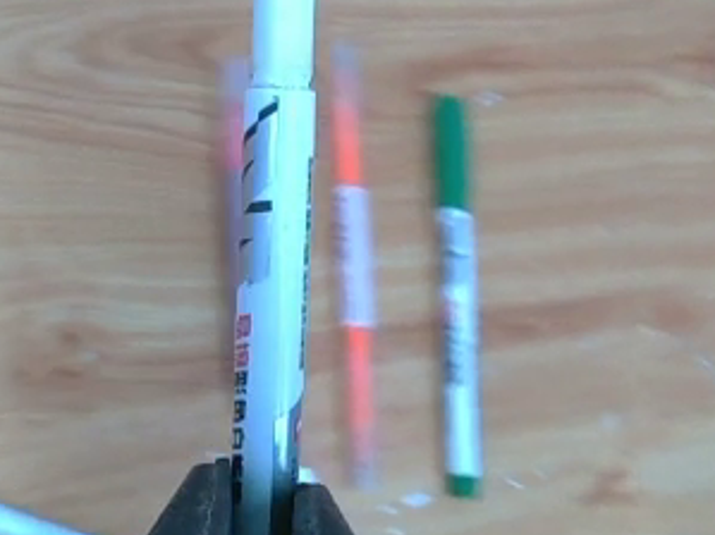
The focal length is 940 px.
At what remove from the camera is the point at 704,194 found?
39.1cm

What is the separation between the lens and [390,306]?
32.6 centimetres

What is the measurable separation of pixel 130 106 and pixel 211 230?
4.9 cm

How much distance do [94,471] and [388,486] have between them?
97 mm

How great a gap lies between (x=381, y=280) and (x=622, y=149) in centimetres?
12.0

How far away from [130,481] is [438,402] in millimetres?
109

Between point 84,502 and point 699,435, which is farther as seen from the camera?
point 699,435

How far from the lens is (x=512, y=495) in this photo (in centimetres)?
32.4

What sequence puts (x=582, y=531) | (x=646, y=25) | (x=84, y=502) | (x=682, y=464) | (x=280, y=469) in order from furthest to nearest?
(x=646, y=25), (x=682, y=464), (x=582, y=531), (x=84, y=502), (x=280, y=469)

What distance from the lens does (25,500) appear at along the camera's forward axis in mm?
264

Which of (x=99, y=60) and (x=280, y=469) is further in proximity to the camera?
(x=99, y=60)

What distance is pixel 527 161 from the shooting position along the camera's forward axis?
36.3 centimetres

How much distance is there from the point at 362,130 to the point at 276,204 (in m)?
0.210

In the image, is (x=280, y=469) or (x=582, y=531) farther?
(x=582, y=531)

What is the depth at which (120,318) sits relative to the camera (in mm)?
290

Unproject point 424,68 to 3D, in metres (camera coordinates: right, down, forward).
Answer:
(0.024, -0.072, 0.357)

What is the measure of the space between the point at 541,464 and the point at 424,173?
11.2cm

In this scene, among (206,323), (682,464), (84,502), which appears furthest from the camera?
(682,464)

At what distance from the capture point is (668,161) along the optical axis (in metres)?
0.388

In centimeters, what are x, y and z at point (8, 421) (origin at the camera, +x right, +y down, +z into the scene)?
(-10.5, 4.6, 26.8)

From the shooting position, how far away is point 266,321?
0.135m

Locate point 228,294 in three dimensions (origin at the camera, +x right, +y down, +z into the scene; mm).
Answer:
(-43, 9, 305)

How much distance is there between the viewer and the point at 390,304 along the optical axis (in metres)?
0.326
